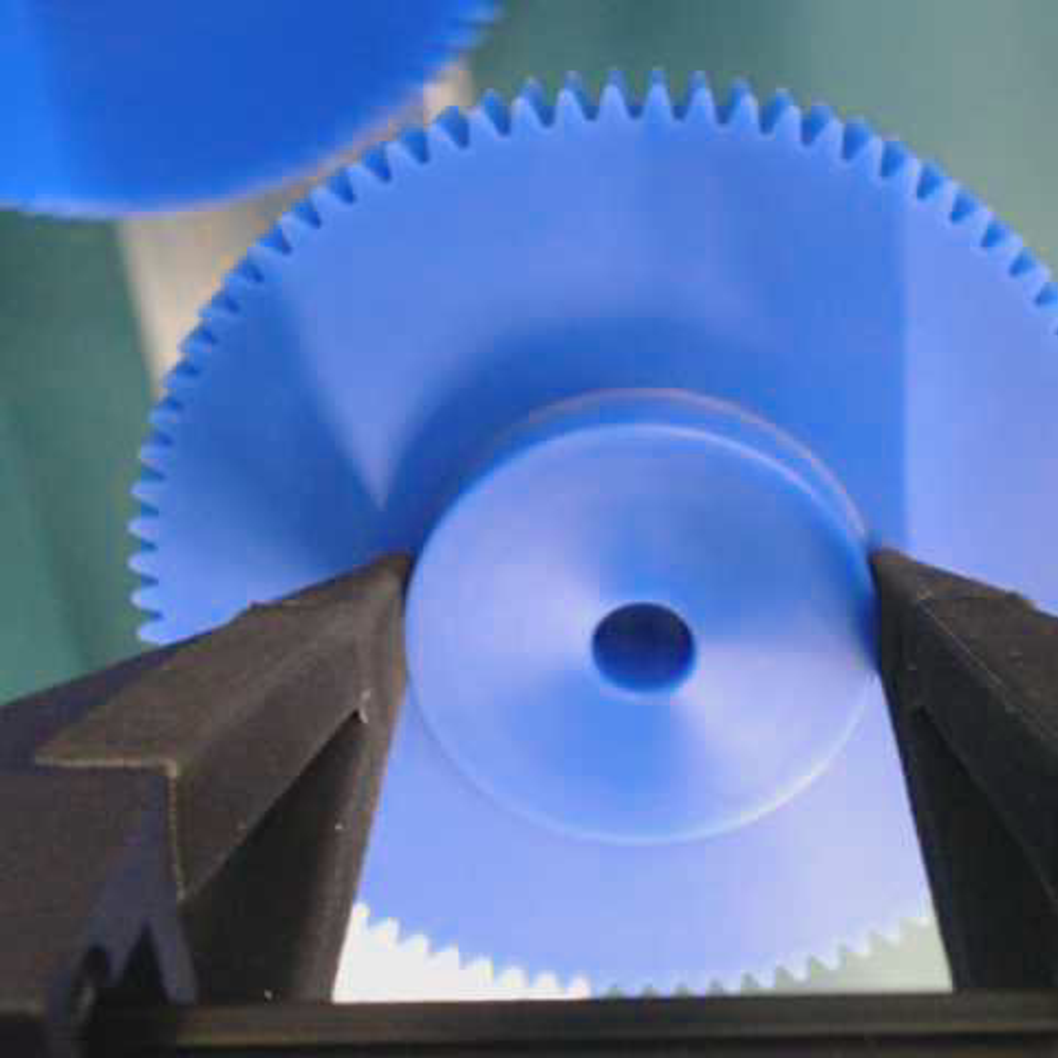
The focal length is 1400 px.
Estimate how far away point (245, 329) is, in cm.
15.7
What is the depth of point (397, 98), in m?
0.22
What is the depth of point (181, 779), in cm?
9.7
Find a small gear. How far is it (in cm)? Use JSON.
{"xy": [629, 362], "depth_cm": 15.8}
